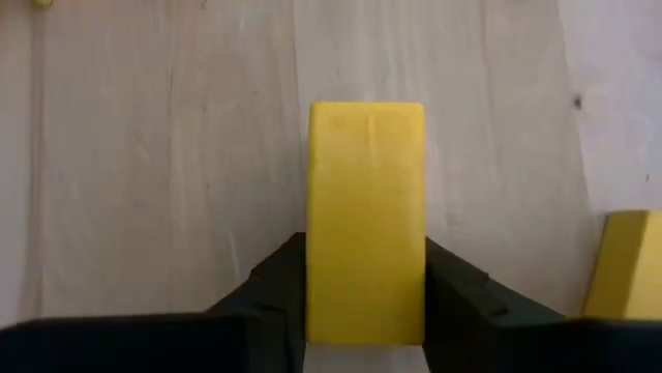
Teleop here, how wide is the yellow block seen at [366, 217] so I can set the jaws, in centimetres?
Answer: 2.7cm wide.
